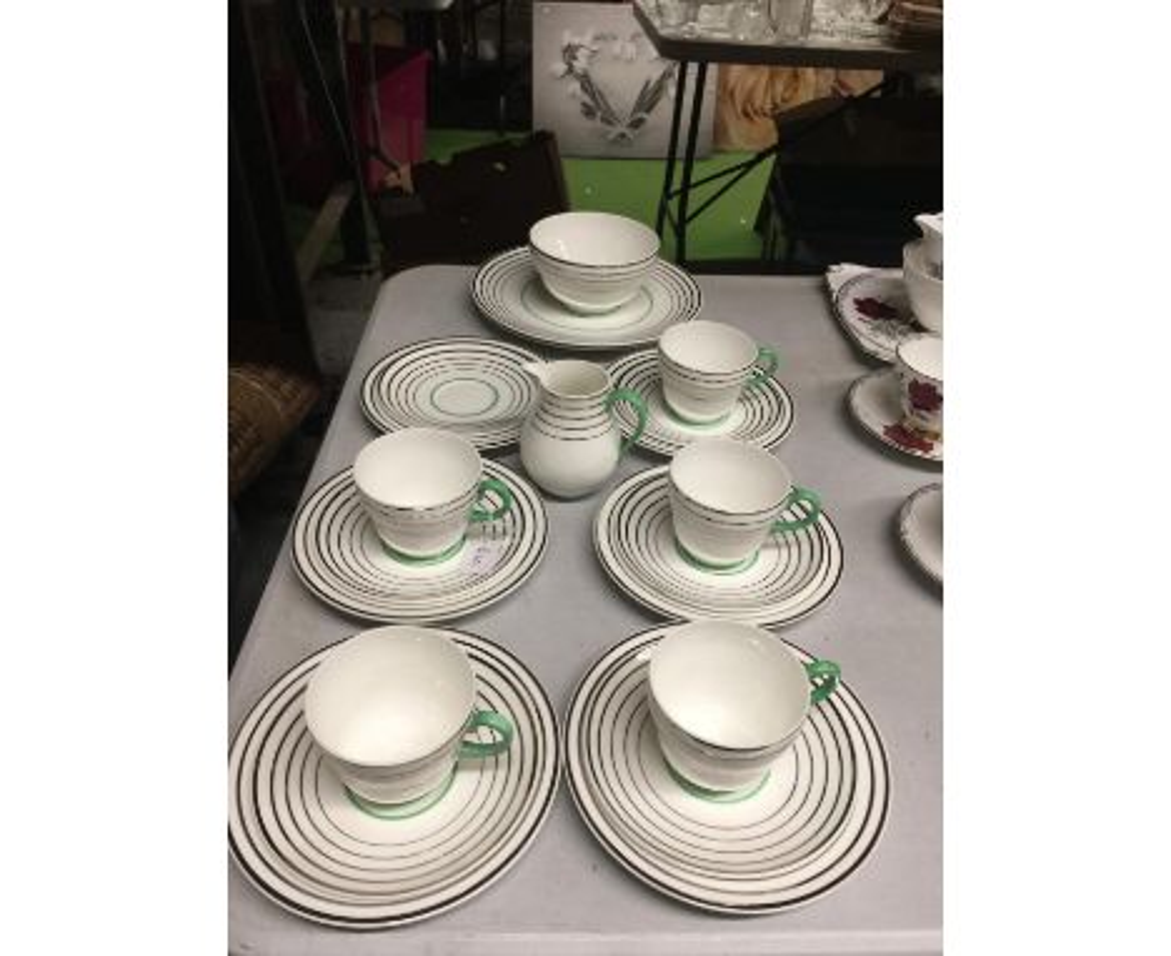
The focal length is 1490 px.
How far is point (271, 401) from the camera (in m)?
1.413
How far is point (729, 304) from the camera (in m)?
1.174
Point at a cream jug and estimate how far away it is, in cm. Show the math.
Pixel: (574, 429)
Edges: (564, 496), (584, 364)
Span in the image = √((584 - 564)² + (496 - 364)²) = 134 px
True span ≈ 8.4 cm
Distance from the camera = focal length × true span / span in the image = 1490 × 8.4 / 134 = 93.4 cm
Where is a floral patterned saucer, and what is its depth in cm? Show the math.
Pixel: (889, 416)
Edges: (859, 379), (934, 461)
Span in the image = √((934 - 859)² + (461 - 379)²) = 111 px
True span ≈ 7.8 cm
Distance from the camera = focal length × true span / span in the image = 1490 × 7.8 / 111 = 104.7 cm
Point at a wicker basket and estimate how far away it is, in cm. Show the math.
Pixel: (263, 416)
Edges: (228, 494), (283, 369)
Span in the image = √((283 - 228)² + (494 - 369)²) = 137 px
True span ≈ 12.9 cm
Distance from the camera = focal length × true span / span in the image = 1490 × 12.9 / 137 = 140.3 cm
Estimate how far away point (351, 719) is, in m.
0.788
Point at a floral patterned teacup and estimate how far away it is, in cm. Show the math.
Pixel: (922, 384)
Edges: (917, 336), (927, 436)
Span in the image = √((927 - 917)² + (436 - 336)²) = 100 px
True span ≈ 6.8 cm
Distance from the camera = focal length × true span / span in the image = 1490 × 6.8 / 100 = 101.3 cm
